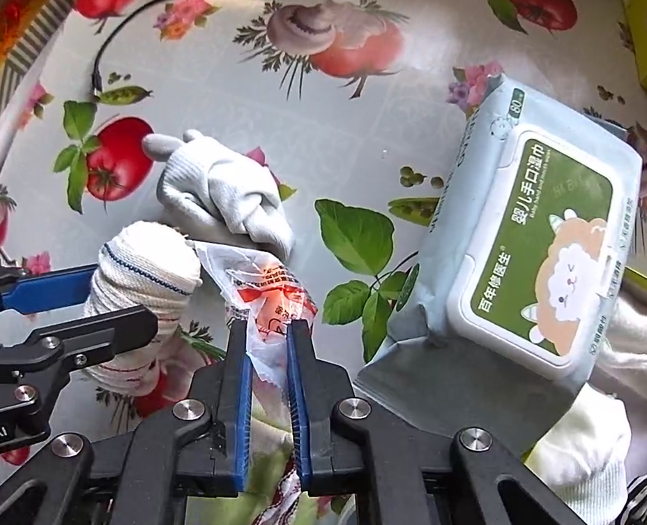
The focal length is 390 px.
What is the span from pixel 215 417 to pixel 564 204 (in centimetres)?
14.9

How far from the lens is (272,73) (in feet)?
0.79

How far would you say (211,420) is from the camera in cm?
7.8

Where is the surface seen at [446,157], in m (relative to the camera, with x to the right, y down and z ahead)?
(0.074, -0.060, 0.217)

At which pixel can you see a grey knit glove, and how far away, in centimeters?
[220,193], 18.1 centimeters

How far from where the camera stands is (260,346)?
12.8cm

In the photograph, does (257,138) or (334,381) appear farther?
(257,138)

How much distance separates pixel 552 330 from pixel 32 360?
0.19m

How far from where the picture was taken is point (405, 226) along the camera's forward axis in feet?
0.70

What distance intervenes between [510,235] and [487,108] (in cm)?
6.5

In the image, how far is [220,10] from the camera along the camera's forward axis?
260mm

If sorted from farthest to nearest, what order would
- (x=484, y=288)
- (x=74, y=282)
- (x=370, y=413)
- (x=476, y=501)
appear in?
1. (x=74, y=282)
2. (x=484, y=288)
3. (x=370, y=413)
4. (x=476, y=501)

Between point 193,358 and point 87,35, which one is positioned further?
point 87,35

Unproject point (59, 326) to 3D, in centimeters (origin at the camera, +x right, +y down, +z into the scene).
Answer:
(-9.8, 2.6, 12.2)

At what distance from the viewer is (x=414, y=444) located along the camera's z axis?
71 mm

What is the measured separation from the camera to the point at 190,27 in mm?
261

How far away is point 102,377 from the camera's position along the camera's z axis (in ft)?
0.51

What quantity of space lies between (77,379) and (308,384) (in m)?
0.22

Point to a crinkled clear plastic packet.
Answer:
(271, 288)
